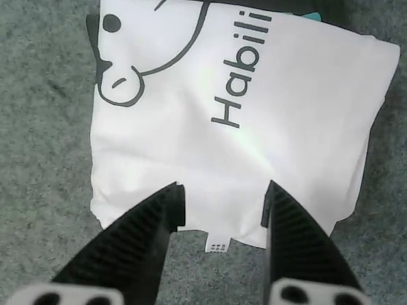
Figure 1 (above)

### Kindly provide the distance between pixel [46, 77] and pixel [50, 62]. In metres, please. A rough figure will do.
As the crow flies, pixel [46, 77] to pixel [50, 62] is 0.01m.

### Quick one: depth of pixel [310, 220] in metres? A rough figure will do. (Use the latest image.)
Measured from the camera, pixel [310, 220] is 0.11m away.

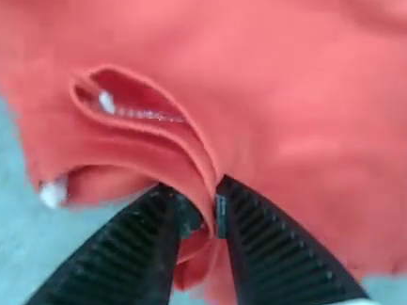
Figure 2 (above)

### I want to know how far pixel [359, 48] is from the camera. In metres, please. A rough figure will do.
From the look of it, pixel [359, 48] is 0.14m from the camera.

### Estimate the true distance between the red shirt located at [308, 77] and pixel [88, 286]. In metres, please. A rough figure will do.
Going straight from the red shirt located at [308, 77] to pixel [88, 286] covers 0.10m.

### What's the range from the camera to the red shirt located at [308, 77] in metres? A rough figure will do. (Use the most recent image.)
From the lens, the red shirt located at [308, 77] is about 0.15m away.

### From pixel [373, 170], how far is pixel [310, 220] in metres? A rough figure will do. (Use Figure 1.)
distance from pixel [373, 170] to pixel [310, 220] is roughly 0.17m

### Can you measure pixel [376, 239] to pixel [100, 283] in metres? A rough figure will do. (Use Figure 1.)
Straight-line distance, pixel [376, 239] to pixel [100, 283]: 0.25m.

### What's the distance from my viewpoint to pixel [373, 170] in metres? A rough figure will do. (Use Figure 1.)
Along the camera's viewing axis, pixel [373, 170] is 0.25m out.

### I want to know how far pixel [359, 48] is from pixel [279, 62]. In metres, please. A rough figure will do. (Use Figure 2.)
In the real scene, pixel [359, 48] and pixel [279, 62] are separated by 0.03m, point to point.

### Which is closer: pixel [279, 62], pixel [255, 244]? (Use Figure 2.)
Comparing how far pixel [279, 62] and pixel [255, 244] are from the camera, the nearer is pixel [255, 244].

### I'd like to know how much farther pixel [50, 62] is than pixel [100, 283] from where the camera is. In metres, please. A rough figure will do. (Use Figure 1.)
The distance from the camera to pixel [50, 62] exceeds that to pixel [100, 283] by 0.15m.

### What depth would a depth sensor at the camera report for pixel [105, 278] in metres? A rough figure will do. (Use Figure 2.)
From where the picture was taken, pixel [105, 278] is about 0.09m away.

